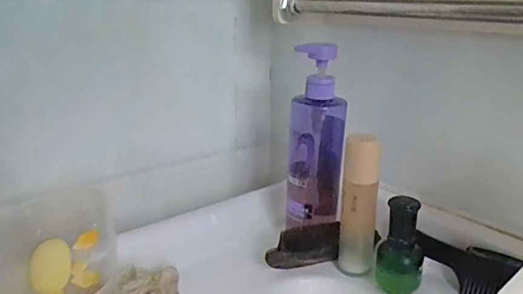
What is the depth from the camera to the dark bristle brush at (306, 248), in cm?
56.3
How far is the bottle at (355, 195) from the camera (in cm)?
53.7
